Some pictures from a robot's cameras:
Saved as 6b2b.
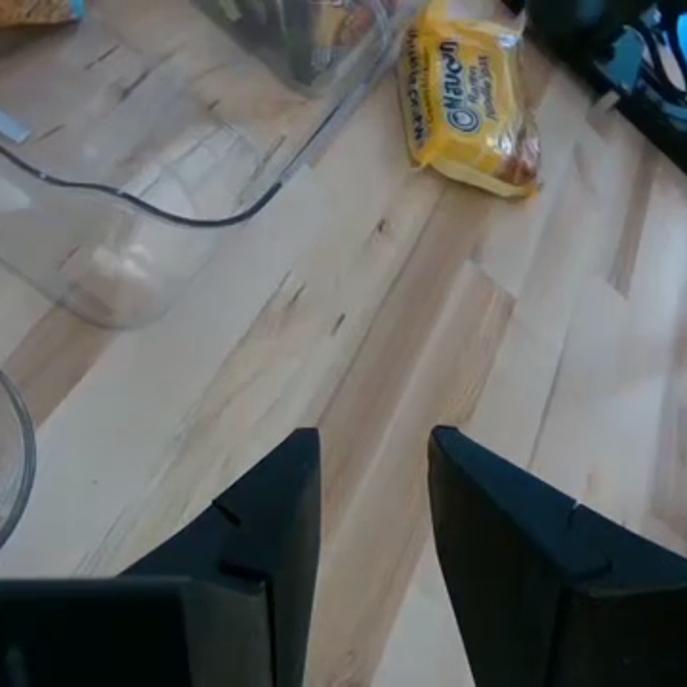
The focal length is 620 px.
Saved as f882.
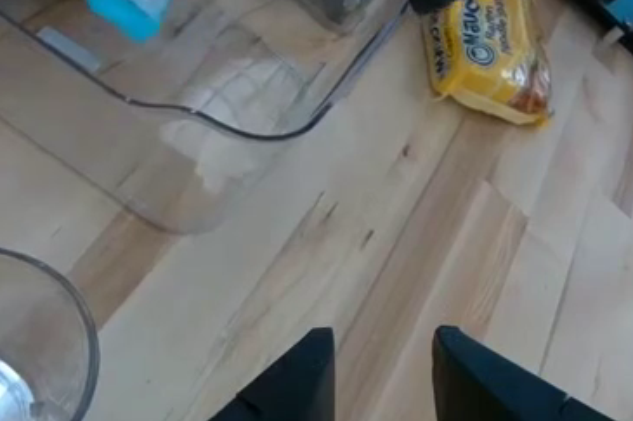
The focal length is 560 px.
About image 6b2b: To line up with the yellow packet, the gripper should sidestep right.
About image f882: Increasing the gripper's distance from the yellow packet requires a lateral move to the left.
